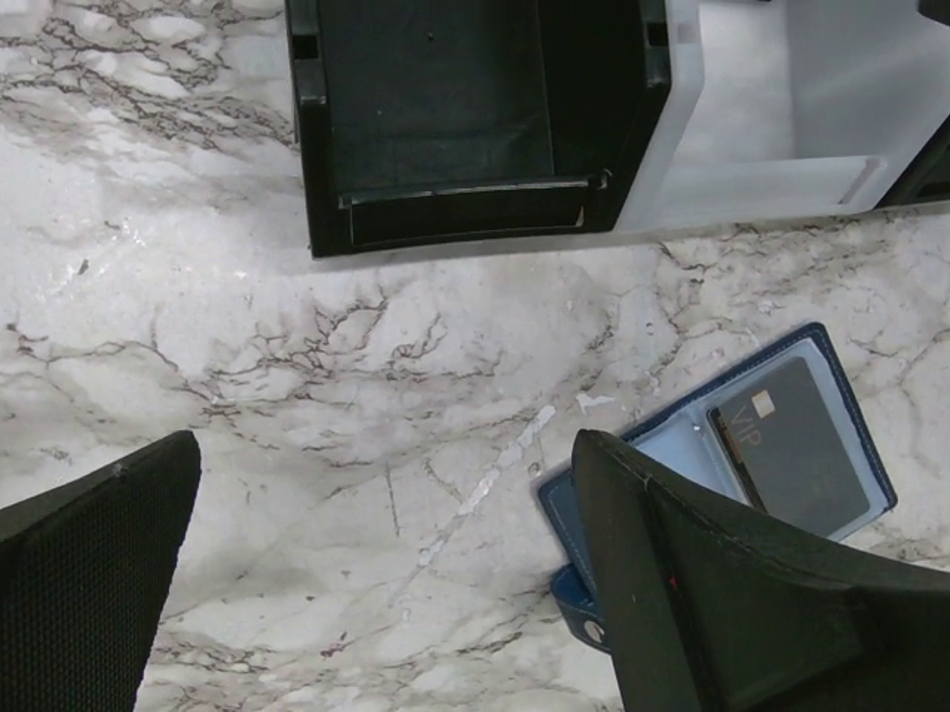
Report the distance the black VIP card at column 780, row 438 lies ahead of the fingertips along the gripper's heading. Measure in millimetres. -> 81
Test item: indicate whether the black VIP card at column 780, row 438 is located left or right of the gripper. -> right
